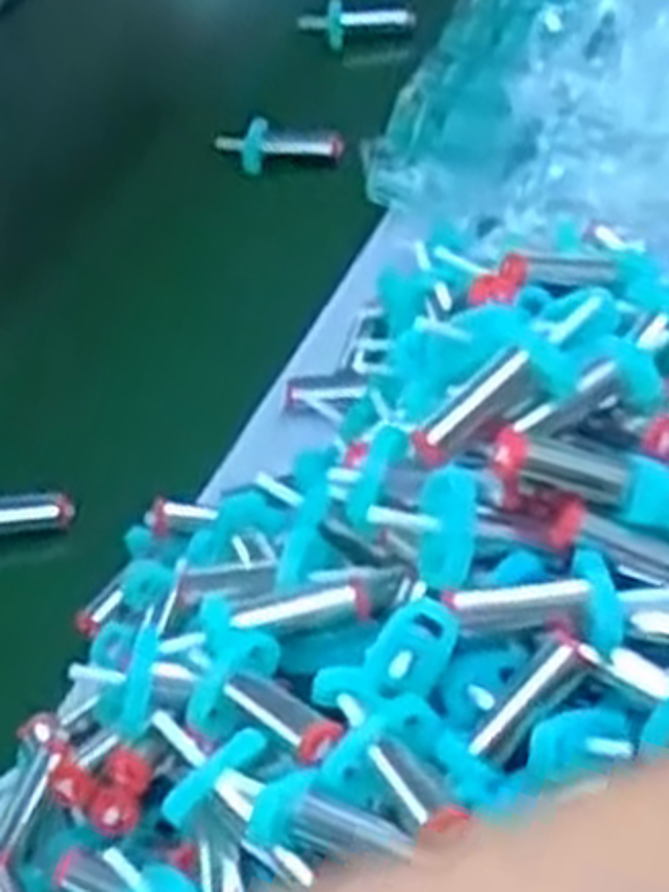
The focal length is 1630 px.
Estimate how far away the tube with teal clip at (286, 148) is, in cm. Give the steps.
Edges: (216, 151), (342, 136)
Real size ≈ 6.1 cm
Apparent size = sqrt((342 - 216)^2 + (151 - 136)^2) = 127 px
Depth = focal length * real size / apparent size = 1630 * 6.1 / 127 = 78.3 cm
